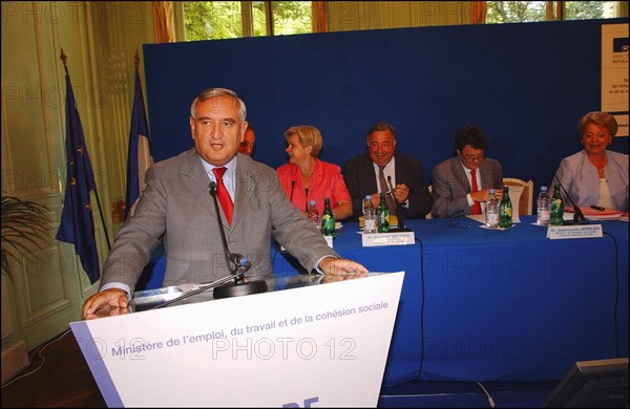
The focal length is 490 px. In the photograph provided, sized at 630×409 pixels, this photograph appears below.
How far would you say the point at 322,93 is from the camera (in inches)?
179

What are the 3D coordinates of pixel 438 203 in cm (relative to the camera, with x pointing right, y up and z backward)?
(83, 0, -328)

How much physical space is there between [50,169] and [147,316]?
352 cm

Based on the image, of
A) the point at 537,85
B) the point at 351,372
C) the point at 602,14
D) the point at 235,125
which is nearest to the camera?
the point at 351,372

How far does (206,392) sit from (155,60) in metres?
4.16

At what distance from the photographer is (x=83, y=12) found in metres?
4.60

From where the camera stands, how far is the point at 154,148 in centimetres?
459

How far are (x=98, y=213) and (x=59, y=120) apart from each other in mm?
1048

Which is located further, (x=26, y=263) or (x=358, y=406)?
(x=26, y=263)

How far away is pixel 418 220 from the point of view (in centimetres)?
304

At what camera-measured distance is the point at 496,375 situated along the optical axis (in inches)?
99.7

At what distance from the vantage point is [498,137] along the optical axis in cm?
459

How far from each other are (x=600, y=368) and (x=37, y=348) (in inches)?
148

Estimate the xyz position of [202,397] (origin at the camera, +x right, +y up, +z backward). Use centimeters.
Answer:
(-21, -35, -89)

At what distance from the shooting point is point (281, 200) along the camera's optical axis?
1.86m

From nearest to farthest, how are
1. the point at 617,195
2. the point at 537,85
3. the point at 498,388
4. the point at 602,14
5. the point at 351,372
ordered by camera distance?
the point at 351,372 → the point at 498,388 → the point at 617,195 → the point at 537,85 → the point at 602,14

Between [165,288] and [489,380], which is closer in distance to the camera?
[165,288]

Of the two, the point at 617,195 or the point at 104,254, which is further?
the point at 104,254

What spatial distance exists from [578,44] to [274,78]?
281 centimetres

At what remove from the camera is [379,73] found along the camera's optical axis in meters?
4.53

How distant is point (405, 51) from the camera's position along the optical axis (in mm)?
4508

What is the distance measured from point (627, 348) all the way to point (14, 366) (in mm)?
3436

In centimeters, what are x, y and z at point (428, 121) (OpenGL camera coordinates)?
(107, 79, -459)
